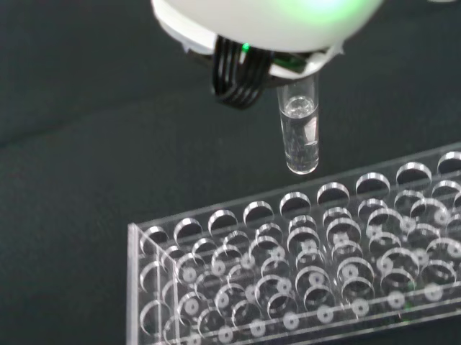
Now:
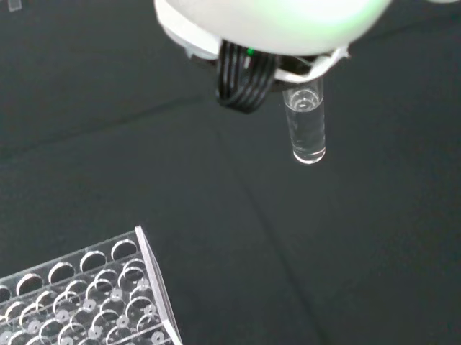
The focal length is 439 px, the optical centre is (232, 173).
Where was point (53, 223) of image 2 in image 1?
[345, 131]
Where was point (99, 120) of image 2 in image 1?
[385, 16]
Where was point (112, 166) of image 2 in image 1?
[410, 69]
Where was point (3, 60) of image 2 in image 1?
out of view
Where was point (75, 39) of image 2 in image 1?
out of view
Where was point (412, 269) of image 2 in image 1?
out of view
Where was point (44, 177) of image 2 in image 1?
[326, 81]
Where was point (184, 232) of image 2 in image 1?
out of view
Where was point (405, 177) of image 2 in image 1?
out of view
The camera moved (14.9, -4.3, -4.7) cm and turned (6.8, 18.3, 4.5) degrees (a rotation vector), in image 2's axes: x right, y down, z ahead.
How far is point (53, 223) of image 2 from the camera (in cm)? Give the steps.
Match in image 1: (345, 131)
Lens distortion: small
With the camera's turn undone = (345, 131) rotated by (-6.8, -18.3, -4.5) degrees = (201, 181)
Parallax in x = 201 - 53 = 148 px
Pixels from centre = 201 - 232 = -31 px
Depth = (focal length * move right - pixels from centre * move ahead) / parallax = (439 * 14.9 - (-31) * (-4.7)) / 148 = (6541.1 - 145.7) / 148 = 6395.4 / 148 = 43.2 cm
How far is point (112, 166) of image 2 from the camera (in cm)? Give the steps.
Match in image 1: (410, 69)
Lens distortion: small
With the camera's turn undone = (410, 69) rotated by (-6.8, -18.3, -4.5) degrees = (253, 121)
Parallax in x = 253 - 112 = 141 px
Pixels from centre = 253 - 232 = 21 px
Depth = (focal length * move right - pixels from centre * move ahead) / parallax = (439 * 14.9 - 21 * (-4.7)) / 141 = (6541.1 - (-98.7)) / 141 = 6639.8 / 141 = 47.1 cm
